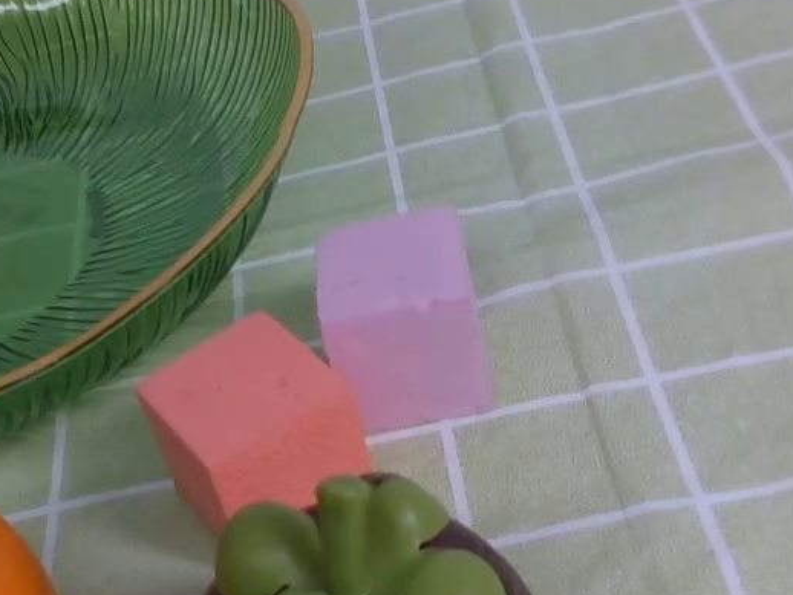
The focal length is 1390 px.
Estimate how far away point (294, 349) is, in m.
0.303
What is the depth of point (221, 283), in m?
0.392
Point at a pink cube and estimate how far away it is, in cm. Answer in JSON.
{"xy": [394, 273], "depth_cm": 31.4}
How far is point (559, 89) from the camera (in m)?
0.415
